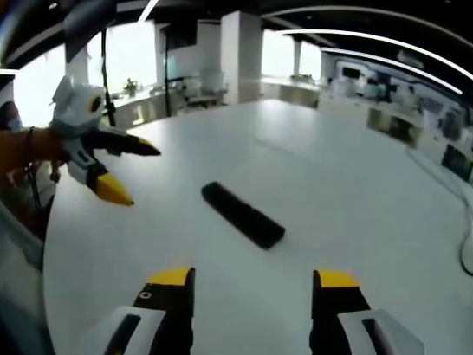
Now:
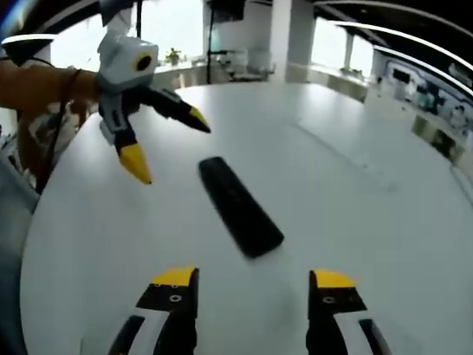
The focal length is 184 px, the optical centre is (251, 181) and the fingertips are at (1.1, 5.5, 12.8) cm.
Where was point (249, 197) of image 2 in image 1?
[248, 206]
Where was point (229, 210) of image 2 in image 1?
[235, 218]
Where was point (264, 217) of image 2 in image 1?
[266, 218]
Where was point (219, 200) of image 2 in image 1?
[226, 213]
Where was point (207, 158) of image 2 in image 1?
[206, 185]
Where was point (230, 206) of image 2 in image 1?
[236, 215]
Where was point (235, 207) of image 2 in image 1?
[241, 216]
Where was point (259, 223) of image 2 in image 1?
[264, 224]
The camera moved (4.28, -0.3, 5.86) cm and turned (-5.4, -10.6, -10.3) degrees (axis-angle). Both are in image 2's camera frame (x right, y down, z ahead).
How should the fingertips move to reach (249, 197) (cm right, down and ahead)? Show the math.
In image 1: (248, 206)
Lens distortion: small
Corrected for the turn = (248, 206) rotated by (5.4, 10.6, 10.3) degrees = (279, 191)
Shift in x = 279 - 249 = 30 px
Pixels from centre = 279 - 251 = 28 px
Depth = (focal length * move right - pixels from centre * move ahead) / shift = (184 * 4.28 - 28 * 5.86) / 30 = (787.52 - 164.08) / 30 = 623.44 / 30 = 20.8 cm
Right of the camera = (x - centre x) * depth / focal length = (249 - 251) * 20.8 / 184 = -0.2 cm
Down from the camera = (y - centre y) * depth / focal length = (197 - 181) * 20.8 / 184 = 1.8 cm
From the fingertips = (right, down, depth) - fingertips = (-0.2, 1.8, 20.8) - (1.1, 5.5, 12.8) = (-1.3, -3.7, 8.0) cm
Would the fingertips close on that exact spot? no
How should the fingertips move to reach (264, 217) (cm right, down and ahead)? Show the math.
In image 1: (266, 218)
Lens distortion: small
Corrected for the turn = (266, 218) rotated by (5.4, 10.6, 10.3) degrees = (295, 206)
Shift in x = 295 - 264 = 31 px
Pixels from centre = 295 - 251 = 44 px
Depth = (focal length * move right - pixels from centre * move ahead) / shift = (184 * 4.28 - 44 * 5.86) / 31 = (787.52 - 257.84) / 31 = 529.68 / 31 = 17.1 cm
Right of the camera ≈ 1.3 cm
Down from the camera ≈ 3.5 cm
From the fingertips = (right, down, depth) - fingertips = (1.3, 3.5, 17.1) - (1.1, 5.5, 12.8) = (0.2, -2.0, 4.3) cm
Would the fingertips close on that exact spot? no
